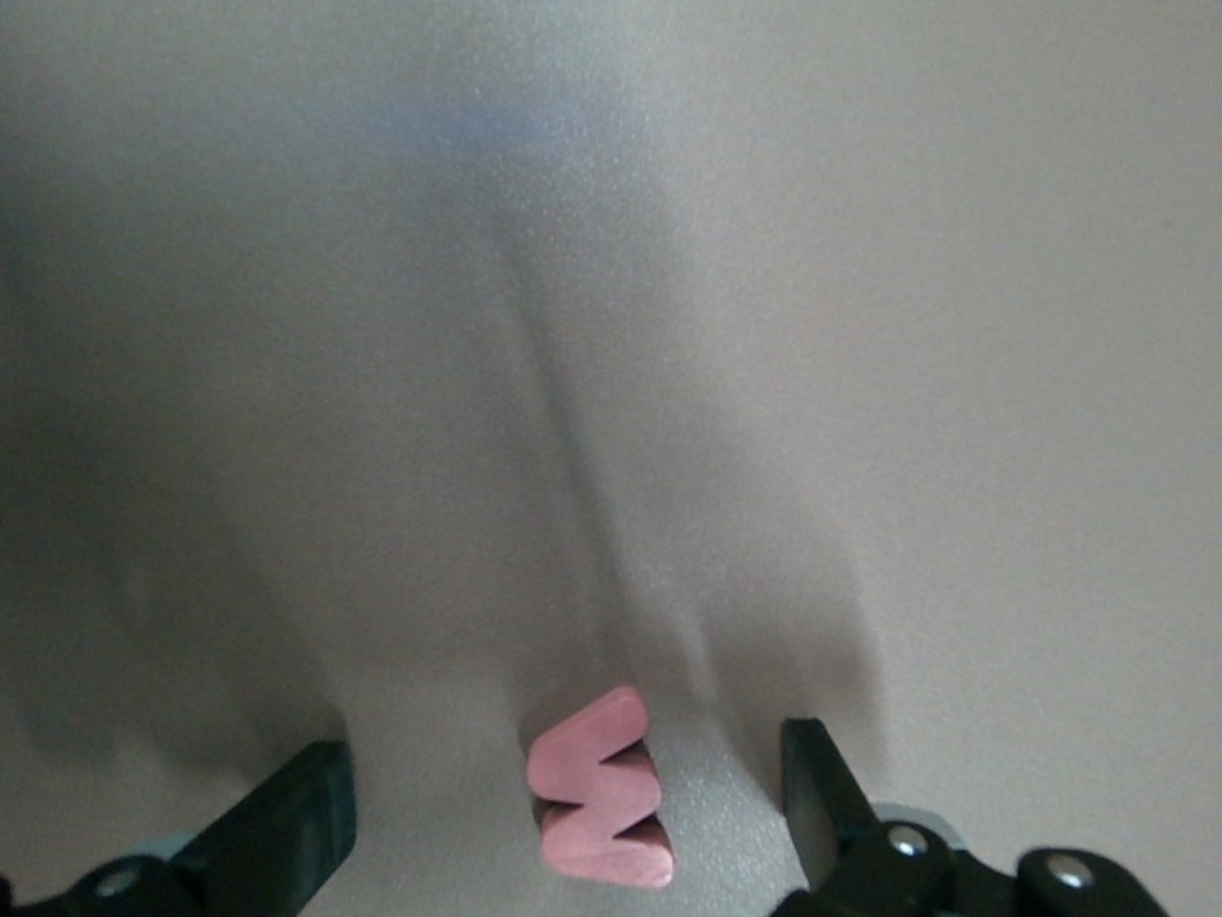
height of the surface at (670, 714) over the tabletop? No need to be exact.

0 inches

